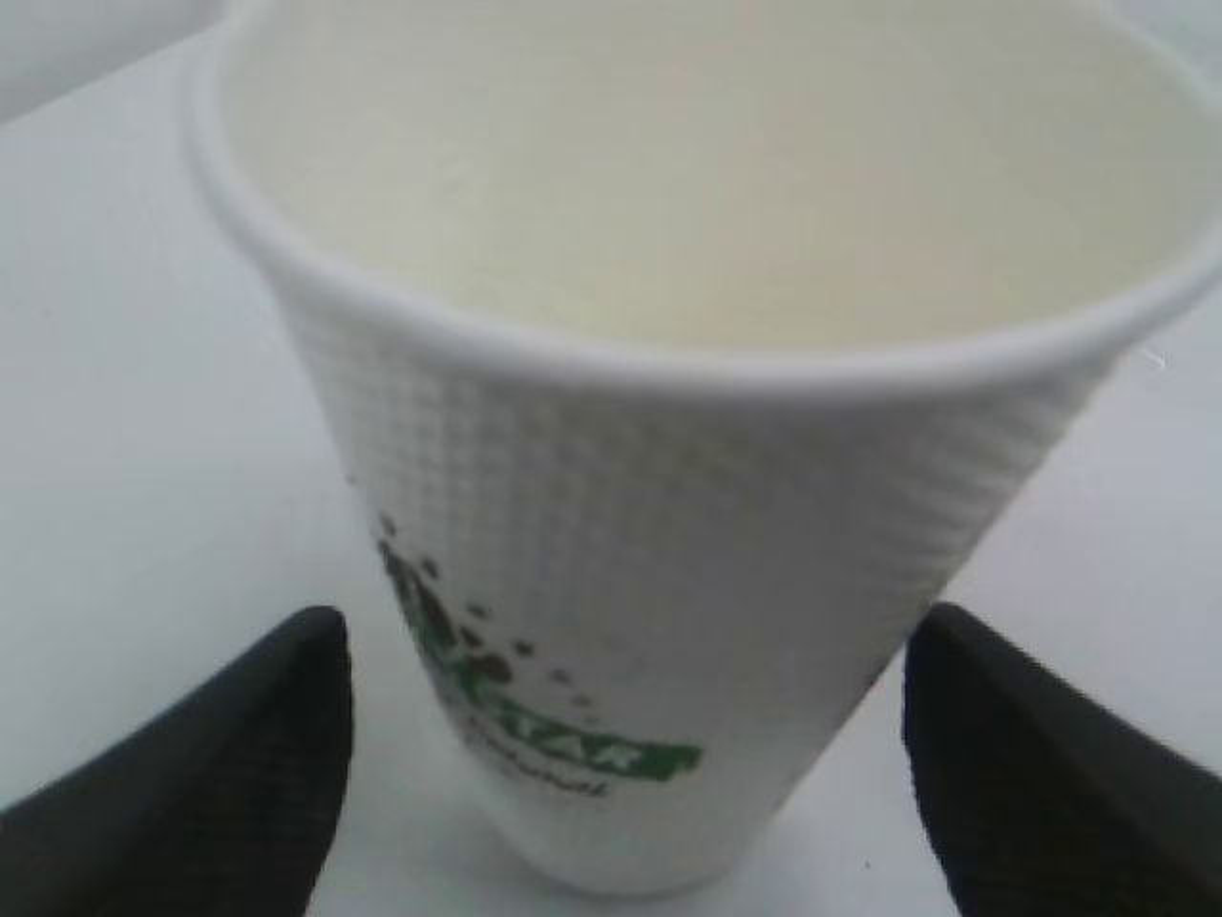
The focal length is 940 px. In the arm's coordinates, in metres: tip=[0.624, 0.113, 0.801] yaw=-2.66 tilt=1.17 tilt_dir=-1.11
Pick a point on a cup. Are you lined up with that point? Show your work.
Cup: pixel (707, 461)
Spot straight below the gripper: (612, 820)
Error right in the picture ≈ 0.002 m
Error up in the picture ≈ -0.018 m, after correcting for the viewing angle (in raw pixels, the point is above the landing spot)
Picture right, in the arm's axes = (cos(yaw), sin(yaw)) = (cos(-2.66), sin(-2.66)) = (-0.886, -0.463)
Picture up, in the arm's axes = (-sin(yaw), cos(yaw)) = (0.463, -0.886)
Move = error right × picture right + error up × picture up = 0.002 × (-0.886, -0.463) + (-0.018) × (0.463, -0.886) = (-0.010, 0.015) m
New position = tip + move = (0.624, 0.113) + (-0.010, 0.015) = (0.614, 0.128) m
Distance to move = √((-0.010)² + 0.015²) = 0.018 m
Lined up (within 0.02 m)? 0.018 < 0.02, so yes
